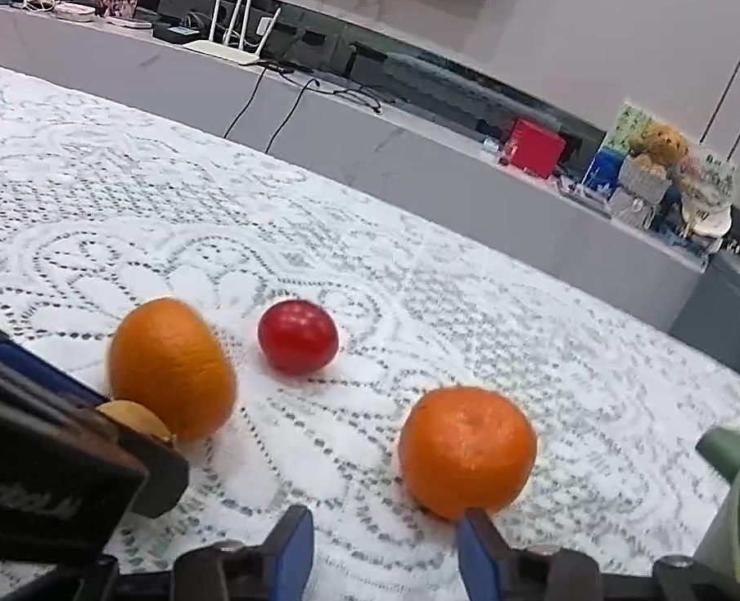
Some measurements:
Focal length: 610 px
I'd like the distance from the camera to the spot at (x=50, y=343).
(a) 41cm (b) 21cm (c) 82cm
b
What depth does the camera see the spot at (x=257, y=206) at?
(a) 15cm (b) 24cm (c) 9cm (d) 40cm
d
how far away is the spot at (x=65, y=74) from the camera in this shot
(a) 157cm (b) 360cm (c) 546cm (d) 238cm
a
Given the spot at (x=512, y=200) and the spot at (x=346, y=76), return the one closer to the camera.
(a) the spot at (x=346, y=76) (b) the spot at (x=512, y=200)
b
In this picture, how far from the camera is the spot at (x=439, y=133)?
(a) 81cm (b) 154cm
b
What depth does the camera see the spot at (x=154, y=11) at?
(a) 176cm (b) 84cm
a
